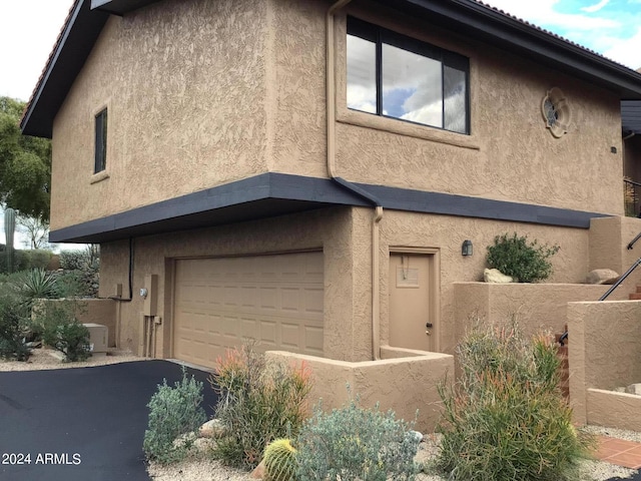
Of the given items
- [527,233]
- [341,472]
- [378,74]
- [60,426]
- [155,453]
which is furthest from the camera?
[527,233]

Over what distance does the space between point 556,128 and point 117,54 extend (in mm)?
9273

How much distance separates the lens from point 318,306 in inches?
376

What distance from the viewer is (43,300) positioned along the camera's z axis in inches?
590

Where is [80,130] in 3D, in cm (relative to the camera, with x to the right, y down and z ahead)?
(-597, -273, 1525)

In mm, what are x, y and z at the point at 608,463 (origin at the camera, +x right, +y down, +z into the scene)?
(2892, 2238, 6156)

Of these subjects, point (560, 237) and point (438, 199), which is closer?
point (438, 199)

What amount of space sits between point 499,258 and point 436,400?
3.76 m

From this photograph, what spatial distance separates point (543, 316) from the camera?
31.8ft

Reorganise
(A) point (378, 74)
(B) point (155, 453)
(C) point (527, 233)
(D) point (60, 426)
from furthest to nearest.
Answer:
(C) point (527, 233)
(A) point (378, 74)
(D) point (60, 426)
(B) point (155, 453)

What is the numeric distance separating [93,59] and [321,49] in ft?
26.9

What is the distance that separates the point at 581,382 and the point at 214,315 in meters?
7.17

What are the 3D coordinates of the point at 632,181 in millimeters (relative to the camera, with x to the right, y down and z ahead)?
(9019, -1694, 17719)

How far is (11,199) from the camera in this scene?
32281 mm

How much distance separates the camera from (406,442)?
4727mm

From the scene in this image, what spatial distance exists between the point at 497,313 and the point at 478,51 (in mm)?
4719

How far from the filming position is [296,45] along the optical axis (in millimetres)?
8547

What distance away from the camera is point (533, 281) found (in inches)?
409

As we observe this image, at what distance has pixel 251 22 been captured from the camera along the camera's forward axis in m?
8.66

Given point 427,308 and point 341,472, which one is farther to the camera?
point 427,308

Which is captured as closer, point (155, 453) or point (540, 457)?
point (540, 457)

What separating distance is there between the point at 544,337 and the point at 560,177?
5.57 meters

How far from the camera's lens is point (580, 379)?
7797 millimetres
